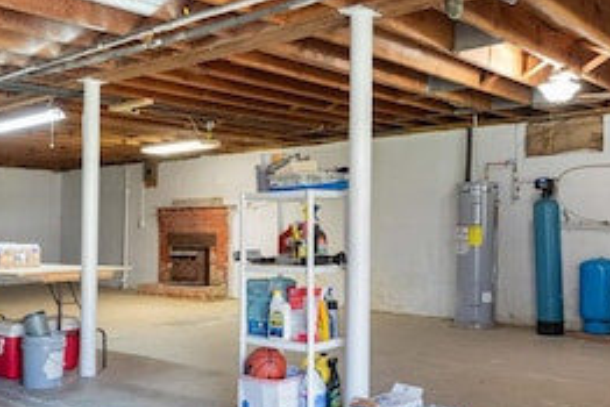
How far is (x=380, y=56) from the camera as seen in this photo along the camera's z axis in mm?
5007

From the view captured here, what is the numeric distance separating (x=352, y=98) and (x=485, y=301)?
4.60m

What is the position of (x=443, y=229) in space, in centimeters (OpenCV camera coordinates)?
(174, 33, 857)

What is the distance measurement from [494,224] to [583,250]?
3.42 ft

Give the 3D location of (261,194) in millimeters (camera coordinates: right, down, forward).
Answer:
(-247, -48, 4041)

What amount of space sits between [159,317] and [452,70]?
16.4 feet

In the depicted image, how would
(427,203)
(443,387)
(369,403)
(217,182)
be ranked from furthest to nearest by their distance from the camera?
(217,182), (427,203), (443,387), (369,403)

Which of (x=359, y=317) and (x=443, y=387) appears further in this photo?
(x=443, y=387)

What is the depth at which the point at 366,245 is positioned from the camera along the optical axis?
3.76 metres

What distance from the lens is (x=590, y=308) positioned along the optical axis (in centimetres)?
696

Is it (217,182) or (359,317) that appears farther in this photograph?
(217,182)

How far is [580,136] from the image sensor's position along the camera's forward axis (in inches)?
296

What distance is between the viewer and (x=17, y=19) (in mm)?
4321

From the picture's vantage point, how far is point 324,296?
389cm

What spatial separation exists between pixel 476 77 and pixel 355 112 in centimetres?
253

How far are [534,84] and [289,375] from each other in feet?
12.1

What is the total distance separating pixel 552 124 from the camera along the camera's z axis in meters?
7.74

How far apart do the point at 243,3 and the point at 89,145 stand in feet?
7.65

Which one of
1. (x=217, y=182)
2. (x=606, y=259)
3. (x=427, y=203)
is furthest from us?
(x=217, y=182)

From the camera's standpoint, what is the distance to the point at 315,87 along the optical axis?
253 inches

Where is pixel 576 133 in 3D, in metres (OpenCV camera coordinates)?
(3.00, -0.76, 7.55)

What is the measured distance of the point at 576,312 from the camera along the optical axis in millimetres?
7390

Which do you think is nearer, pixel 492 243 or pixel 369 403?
pixel 369 403
